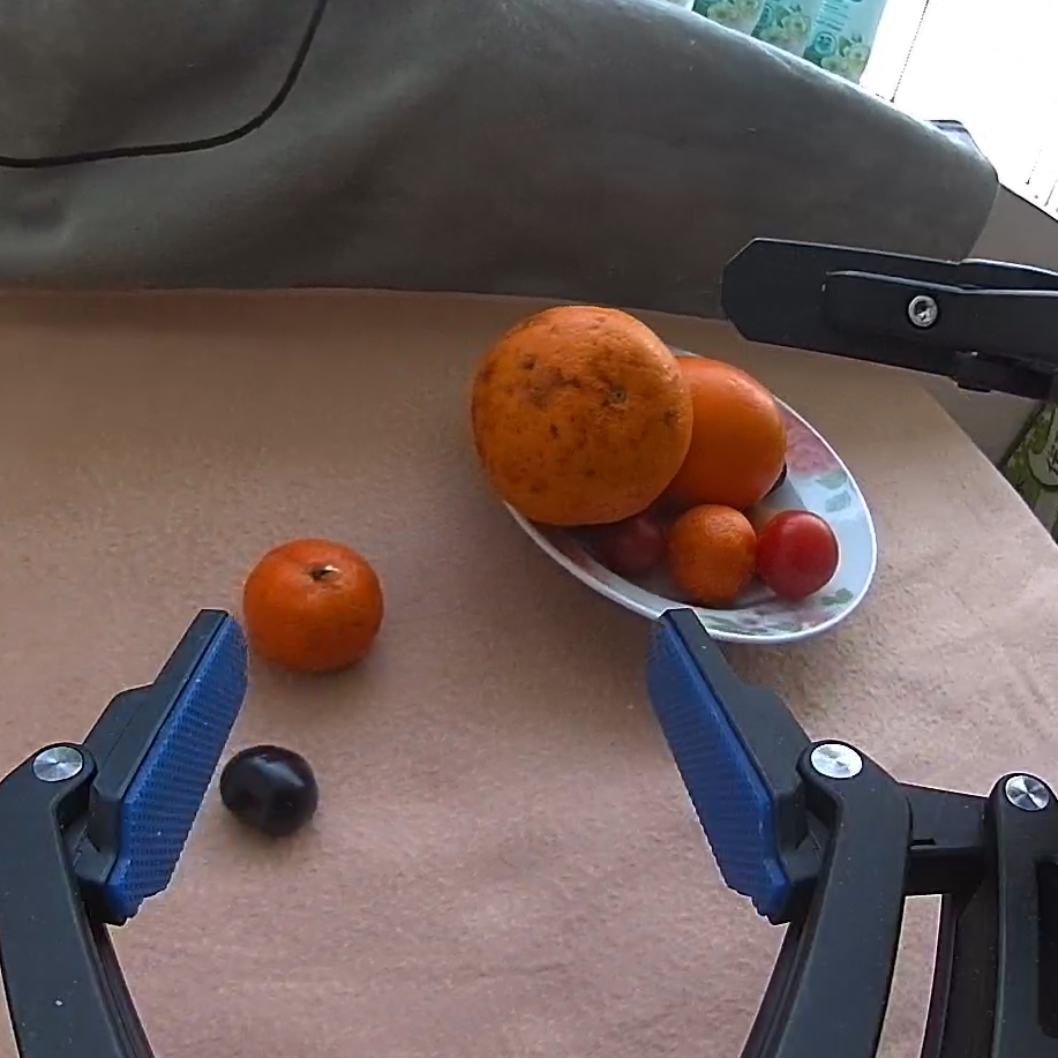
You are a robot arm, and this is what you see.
To spot the red tomato at x=796, y=550 near the end of an edge-to-edge sweep of the photo, should the sweep begin at the right or left edge?
A) left
B) right
A)

A box must be placed so both the red tomato at x=796, y=550 and the rough large orange at x=578, y=399 are to its left in the image. Which one should it sit just beside, the rough large orange at x=578, y=399 or the red tomato at x=796, y=550?
A) the red tomato
B) the rough large orange
A)

